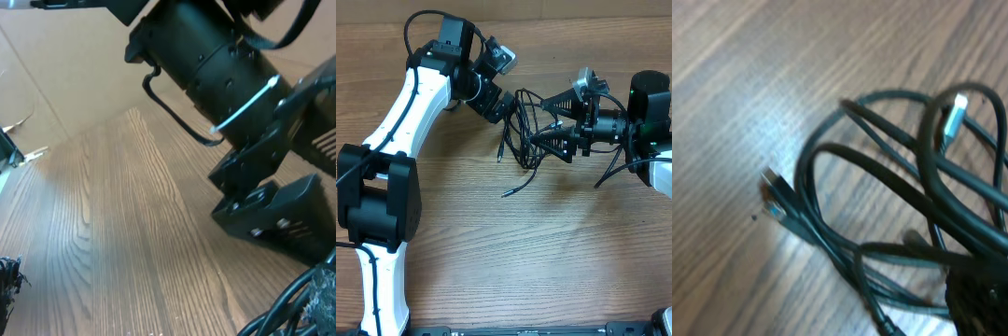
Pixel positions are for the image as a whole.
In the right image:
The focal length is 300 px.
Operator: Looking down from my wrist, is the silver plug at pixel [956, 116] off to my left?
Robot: no
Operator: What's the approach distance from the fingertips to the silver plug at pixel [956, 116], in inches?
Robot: 4.8 inches more.
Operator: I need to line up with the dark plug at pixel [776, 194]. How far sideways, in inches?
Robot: Maybe 0.6 inches to the left.
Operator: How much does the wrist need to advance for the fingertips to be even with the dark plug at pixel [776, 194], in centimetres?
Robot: 8.5 centimetres.
